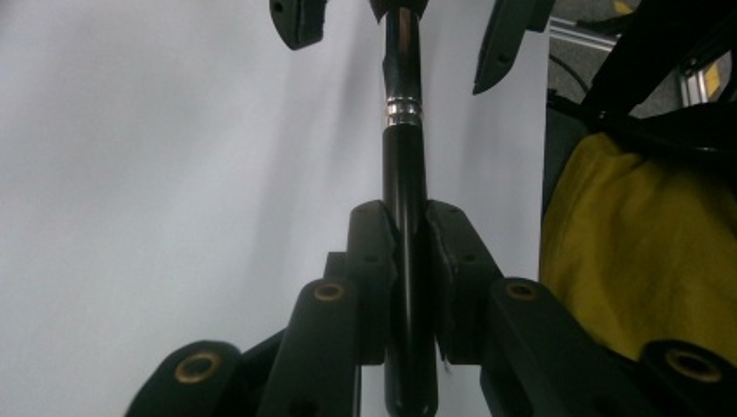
measured depth of the surface at (642, 214): 25.4 cm
the surface at (699, 58) distance from viewpoint: 112.6 cm
sensor-to-surface at (230, 125) distance: 17.8 cm
spatial distance the surface at (56, 72) to the surface at (46, 270): 9.5 cm
depth to the surface at (56, 72): 17.5 cm
camera depth of the surface at (266, 42): 19.7 cm
line length the surface at (699, 58) to the surface at (230, 125): 148.3 cm
